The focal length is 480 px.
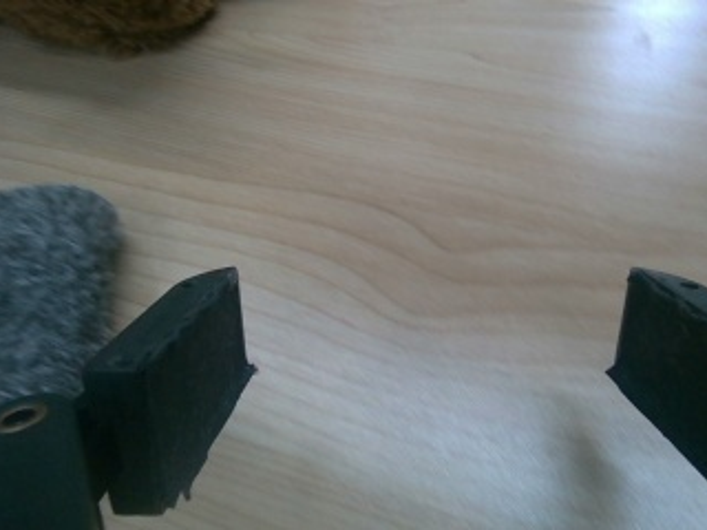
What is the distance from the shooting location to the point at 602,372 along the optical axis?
122mm

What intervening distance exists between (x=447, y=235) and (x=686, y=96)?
0.115 meters

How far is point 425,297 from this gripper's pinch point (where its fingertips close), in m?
0.033

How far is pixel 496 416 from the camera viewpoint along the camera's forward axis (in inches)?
4.73

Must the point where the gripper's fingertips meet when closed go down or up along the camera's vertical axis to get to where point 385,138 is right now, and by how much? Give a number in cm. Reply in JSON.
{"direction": "up", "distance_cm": 5.7}

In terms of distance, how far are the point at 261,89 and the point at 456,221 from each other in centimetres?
11.8

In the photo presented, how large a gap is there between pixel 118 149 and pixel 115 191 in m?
0.027

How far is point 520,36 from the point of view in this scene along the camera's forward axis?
217 mm

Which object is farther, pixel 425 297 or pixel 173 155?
pixel 173 155

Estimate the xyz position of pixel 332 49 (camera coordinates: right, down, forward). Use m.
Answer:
(-0.010, -0.104, 0.233)

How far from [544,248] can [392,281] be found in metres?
0.049

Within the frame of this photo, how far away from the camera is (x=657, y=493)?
104 millimetres

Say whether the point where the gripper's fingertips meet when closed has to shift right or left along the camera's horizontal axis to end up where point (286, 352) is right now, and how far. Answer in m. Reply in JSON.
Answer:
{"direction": "left", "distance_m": 0.036}

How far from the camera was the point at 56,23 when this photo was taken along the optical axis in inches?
10.18

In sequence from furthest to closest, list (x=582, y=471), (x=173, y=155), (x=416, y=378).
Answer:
(x=173, y=155) → (x=416, y=378) → (x=582, y=471)

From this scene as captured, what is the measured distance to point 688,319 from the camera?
0.074 meters

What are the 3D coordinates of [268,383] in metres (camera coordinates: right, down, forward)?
(-0.023, 0.033, 0.136)

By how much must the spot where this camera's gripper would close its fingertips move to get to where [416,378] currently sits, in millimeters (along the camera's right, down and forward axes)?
(0, 24, 18)

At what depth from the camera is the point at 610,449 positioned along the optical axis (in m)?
0.111

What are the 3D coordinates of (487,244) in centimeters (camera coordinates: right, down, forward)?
(4.3, -0.7, 15.2)

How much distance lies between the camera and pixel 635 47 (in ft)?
0.654

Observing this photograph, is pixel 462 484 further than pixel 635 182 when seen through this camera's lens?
No

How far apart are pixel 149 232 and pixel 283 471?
0.102 m

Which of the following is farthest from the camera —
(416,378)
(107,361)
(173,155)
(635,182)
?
(173,155)

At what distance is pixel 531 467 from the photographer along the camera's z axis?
0.367ft

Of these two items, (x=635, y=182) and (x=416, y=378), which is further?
(x=635, y=182)

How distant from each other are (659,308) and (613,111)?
4.98 inches
